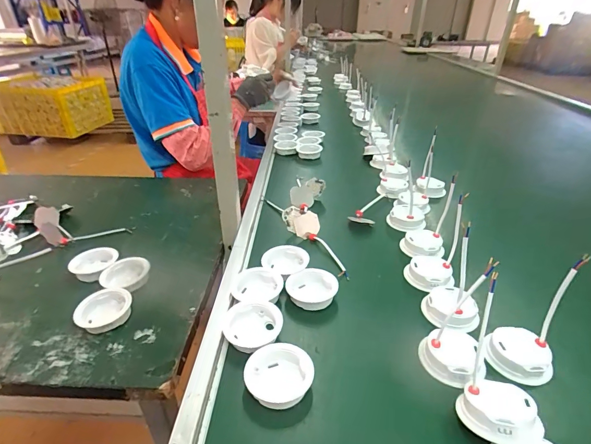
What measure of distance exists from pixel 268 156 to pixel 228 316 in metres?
0.670

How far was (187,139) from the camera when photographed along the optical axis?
942 mm

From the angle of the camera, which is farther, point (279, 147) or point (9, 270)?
point (279, 147)

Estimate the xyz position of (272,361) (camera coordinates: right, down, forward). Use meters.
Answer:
(-0.027, 0.160, 0.400)

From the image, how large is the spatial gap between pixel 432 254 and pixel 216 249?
0.382 m

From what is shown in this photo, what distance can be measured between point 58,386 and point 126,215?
0.411 metres

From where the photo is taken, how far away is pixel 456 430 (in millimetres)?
359

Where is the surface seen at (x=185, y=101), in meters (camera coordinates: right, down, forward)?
(-0.307, -0.337, 0.972)

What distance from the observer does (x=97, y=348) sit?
455 millimetres

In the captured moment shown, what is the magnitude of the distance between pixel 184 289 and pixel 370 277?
0.309m

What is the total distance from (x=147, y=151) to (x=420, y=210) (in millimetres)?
827

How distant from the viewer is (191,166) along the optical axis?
96.9 centimetres

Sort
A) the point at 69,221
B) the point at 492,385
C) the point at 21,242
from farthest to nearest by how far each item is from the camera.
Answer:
the point at 69,221 → the point at 21,242 → the point at 492,385

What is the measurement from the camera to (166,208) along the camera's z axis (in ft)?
2.541

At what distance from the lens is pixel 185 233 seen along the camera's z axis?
2.277 ft

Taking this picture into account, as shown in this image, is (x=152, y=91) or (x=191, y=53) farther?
(x=191, y=53)

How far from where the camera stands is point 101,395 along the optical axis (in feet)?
1.369

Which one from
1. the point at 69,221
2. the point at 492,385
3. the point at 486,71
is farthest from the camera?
the point at 486,71

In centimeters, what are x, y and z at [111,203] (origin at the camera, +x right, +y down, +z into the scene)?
(-42.9, -4.3, 81.3)

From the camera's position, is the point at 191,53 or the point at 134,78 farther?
the point at 191,53

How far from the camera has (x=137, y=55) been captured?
35.45 inches

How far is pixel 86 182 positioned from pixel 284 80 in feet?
2.129

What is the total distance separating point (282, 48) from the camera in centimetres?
226.2
